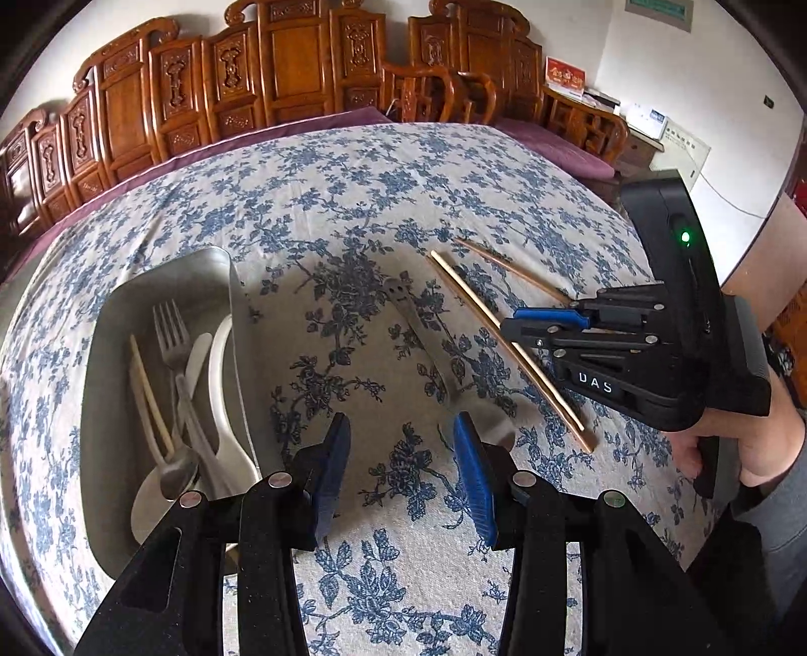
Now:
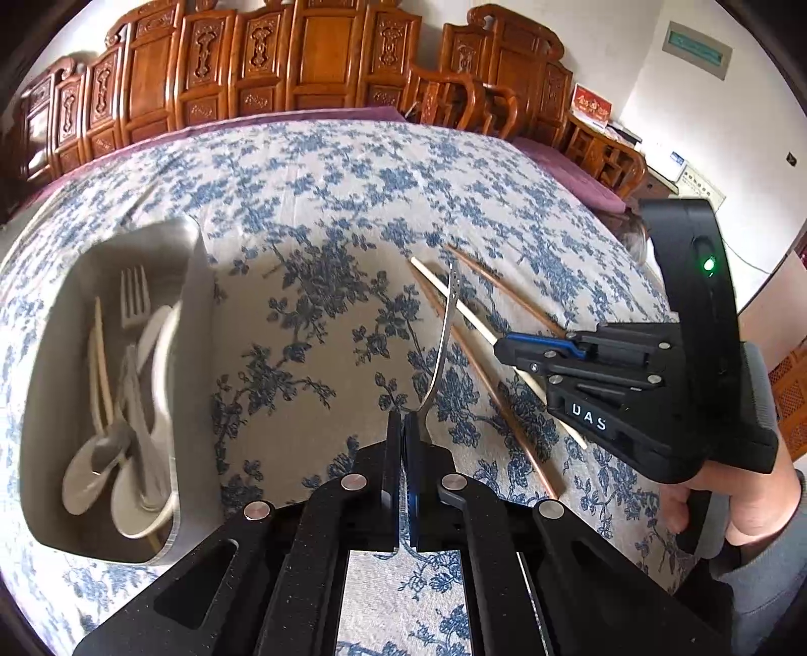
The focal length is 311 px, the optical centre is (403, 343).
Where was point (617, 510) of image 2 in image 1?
[647, 459]
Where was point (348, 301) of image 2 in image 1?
[379, 303]
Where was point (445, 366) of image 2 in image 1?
[476, 349]
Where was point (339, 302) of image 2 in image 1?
[371, 305]
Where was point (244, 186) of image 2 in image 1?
[252, 209]
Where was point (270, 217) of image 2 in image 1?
[285, 235]
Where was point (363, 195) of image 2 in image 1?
[370, 201]
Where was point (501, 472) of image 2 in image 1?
[540, 436]
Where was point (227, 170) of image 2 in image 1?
[231, 195]
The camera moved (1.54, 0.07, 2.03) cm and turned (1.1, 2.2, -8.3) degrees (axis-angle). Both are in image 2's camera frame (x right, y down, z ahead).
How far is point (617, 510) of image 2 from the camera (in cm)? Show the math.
Match in image 1: (647, 459)
Lens distortion: too large to triangulate
Estimated depth ≈ 15.5 cm
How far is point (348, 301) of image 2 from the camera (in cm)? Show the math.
Match in image 1: (379, 303)
Lens distortion: small
With the camera's turn undone = (379, 303) rotated by (-1.1, -2.2, 8.3) degrees = (373, 305)
Parallax in x = 373 - 348 = 25 px
Pixels from centre = 373 - 403 = -30 px
Depth = (focal length * move right - pixels from centre * move ahead) / parallax = (311 * 1.54 - (-30) * 2.03) / 25 = (478.94 - (-60.9)) / 25 = 539.84 / 25 = 21.6 cm
